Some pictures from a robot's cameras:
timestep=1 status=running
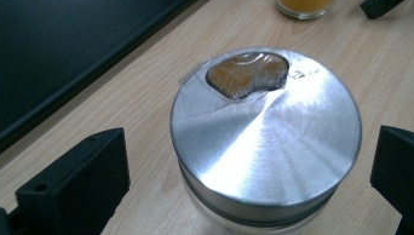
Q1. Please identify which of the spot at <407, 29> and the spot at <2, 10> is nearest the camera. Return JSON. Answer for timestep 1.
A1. {"result": "spot at <407, 29>"}

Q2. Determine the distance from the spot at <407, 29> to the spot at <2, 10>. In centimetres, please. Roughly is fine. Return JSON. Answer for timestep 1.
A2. {"result_cm": 33}

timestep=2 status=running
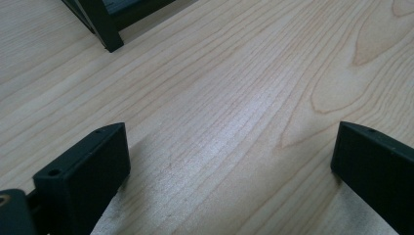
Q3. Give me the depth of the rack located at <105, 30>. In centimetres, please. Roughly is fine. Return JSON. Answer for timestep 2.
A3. {"result_cm": 9}

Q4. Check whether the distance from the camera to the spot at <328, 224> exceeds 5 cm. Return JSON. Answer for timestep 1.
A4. {"result": true}

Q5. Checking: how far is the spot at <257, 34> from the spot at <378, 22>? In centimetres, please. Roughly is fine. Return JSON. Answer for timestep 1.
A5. {"result_cm": 9}

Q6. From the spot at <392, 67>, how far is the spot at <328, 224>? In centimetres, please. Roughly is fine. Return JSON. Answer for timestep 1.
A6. {"result_cm": 12}

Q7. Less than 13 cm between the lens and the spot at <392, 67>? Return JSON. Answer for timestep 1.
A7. {"result": false}

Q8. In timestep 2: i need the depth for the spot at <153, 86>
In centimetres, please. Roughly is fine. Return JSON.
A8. {"result_cm": 9}

